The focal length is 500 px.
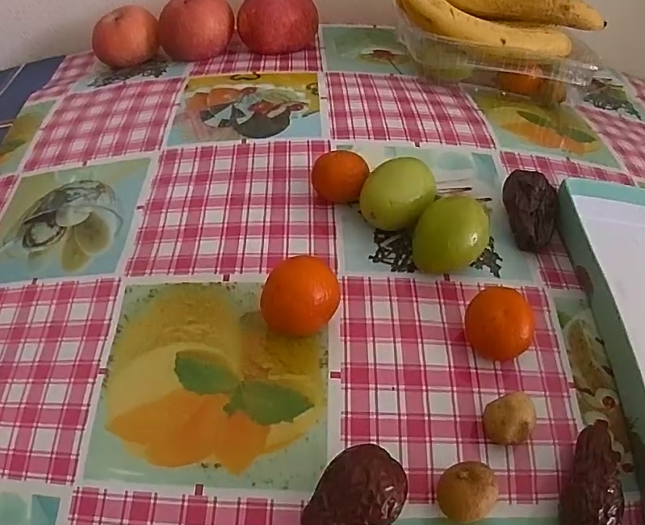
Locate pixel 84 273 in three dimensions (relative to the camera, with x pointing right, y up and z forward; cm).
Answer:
(-14.1, -0.1, 27.4)

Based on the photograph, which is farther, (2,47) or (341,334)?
(2,47)

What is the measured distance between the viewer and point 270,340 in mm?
245

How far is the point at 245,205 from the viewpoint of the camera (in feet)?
1.022

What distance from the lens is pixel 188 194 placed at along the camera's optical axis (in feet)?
1.050

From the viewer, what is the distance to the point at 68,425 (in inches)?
8.23

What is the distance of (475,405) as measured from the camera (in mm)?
224

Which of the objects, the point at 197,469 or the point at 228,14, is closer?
the point at 197,469

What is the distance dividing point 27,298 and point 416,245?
229 mm

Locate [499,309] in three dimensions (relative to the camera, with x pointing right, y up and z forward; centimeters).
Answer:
(8.5, -1.8, 22.7)

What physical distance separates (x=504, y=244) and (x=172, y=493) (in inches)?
9.33

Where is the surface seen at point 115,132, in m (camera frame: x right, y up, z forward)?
(-0.159, 0.113, 0.371)

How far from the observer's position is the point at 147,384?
0.742 feet

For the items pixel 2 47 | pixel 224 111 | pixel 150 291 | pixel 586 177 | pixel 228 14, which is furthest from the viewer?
pixel 2 47

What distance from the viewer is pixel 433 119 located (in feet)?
1.226

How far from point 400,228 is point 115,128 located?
0.245 meters

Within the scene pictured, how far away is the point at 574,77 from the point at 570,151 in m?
0.083

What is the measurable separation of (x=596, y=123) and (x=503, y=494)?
36.9cm

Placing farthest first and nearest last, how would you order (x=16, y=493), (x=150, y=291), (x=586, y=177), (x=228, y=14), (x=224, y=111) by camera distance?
1. (x=228, y=14)
2. (x=224, y=111)
3. (x=586, y=177)
4. (x=150, y=291)
5. (x=16, y=493)

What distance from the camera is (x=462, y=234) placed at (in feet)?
0.849

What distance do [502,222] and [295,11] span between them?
27.9cm

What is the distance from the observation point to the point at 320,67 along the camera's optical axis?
17.66 inches

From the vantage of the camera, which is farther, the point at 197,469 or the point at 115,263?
the point at 115,263
